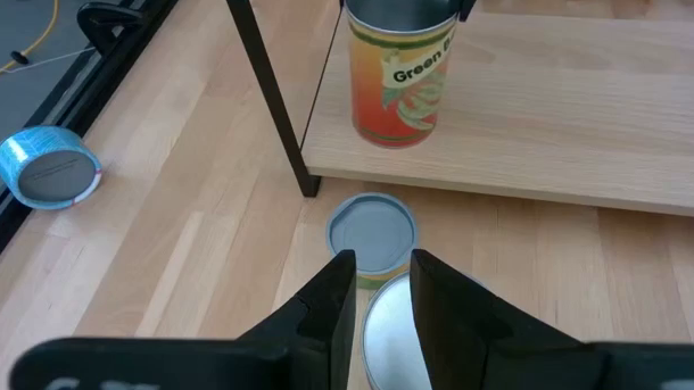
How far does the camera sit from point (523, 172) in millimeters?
approx. 263 mm
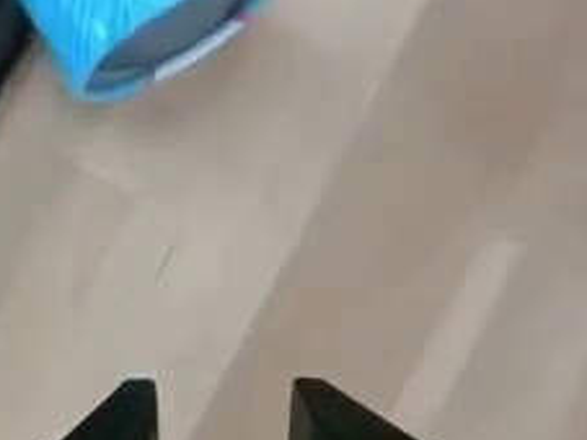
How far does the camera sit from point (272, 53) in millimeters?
approx. 258 mm
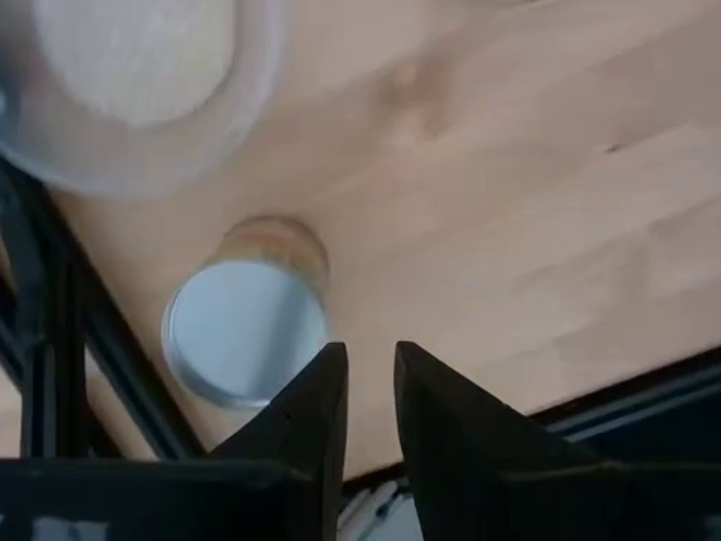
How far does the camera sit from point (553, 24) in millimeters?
approx. 253 mm
